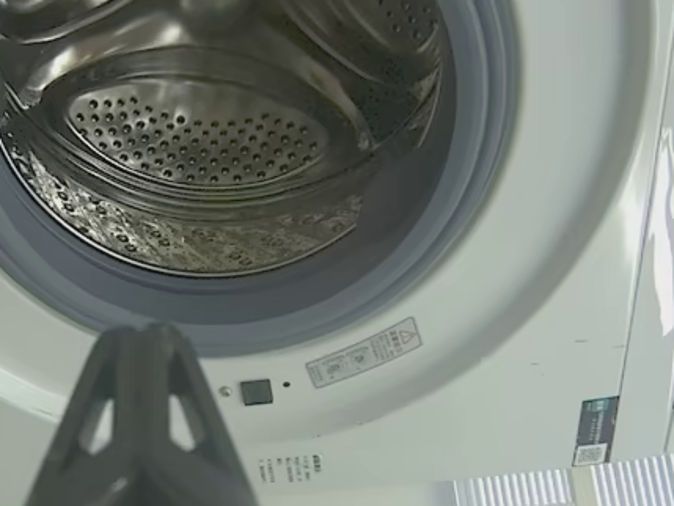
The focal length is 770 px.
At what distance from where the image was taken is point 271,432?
575 millimetres

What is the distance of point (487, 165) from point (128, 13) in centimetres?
46.3

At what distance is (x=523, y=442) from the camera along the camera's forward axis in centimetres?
59.1

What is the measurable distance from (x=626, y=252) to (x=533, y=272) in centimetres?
5.4

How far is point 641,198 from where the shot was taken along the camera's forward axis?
49.9 centimetres

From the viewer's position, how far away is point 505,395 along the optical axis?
22.24 inches

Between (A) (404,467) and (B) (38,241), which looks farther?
(A) (404,467)

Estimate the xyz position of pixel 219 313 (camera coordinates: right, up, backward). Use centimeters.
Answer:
(-8.4, -4.3, -54.3)

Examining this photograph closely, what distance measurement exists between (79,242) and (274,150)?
39.6 centimetres

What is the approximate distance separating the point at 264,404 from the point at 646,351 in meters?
0.259

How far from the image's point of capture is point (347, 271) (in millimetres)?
537

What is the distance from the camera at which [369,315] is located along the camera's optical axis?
21.22 inches

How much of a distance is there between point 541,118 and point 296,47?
0.412 meters

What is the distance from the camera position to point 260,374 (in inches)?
21.92

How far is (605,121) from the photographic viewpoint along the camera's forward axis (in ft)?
1.574

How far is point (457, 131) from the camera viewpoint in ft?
1.562

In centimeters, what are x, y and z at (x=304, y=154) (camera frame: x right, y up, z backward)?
(-4.1, 11.1, -89.8)

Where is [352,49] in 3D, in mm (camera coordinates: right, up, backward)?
(11, 205, -813)

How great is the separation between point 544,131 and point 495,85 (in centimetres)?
4.2
